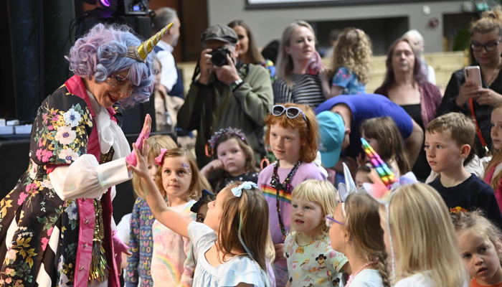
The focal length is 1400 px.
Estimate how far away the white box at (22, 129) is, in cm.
857.8
